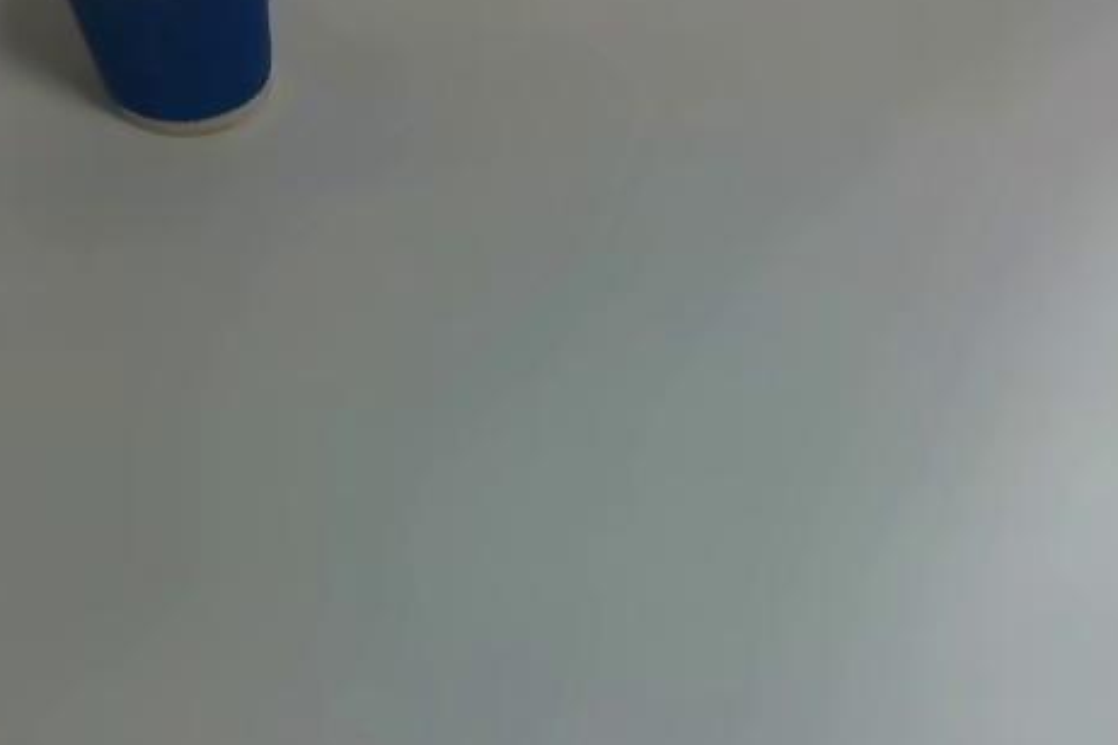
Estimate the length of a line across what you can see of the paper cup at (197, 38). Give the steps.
Actual size ≈ 6.1 cm
Edge pixels: (85, 38), (269, 38)
Size in the image = 269 - 85 = 184 px
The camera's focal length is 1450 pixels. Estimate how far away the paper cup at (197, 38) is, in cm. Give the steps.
Depth = focal length * actual size / size in the image = 1450 * 6.1 / 184 = 48.1 cm
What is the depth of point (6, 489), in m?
0.423
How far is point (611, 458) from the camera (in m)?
0.437
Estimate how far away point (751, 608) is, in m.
0.406
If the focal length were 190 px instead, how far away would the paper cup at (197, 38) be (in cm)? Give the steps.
Depth = focal length * actual size / size in the image = 190 * 6.1 / 184 = 6.3 cm
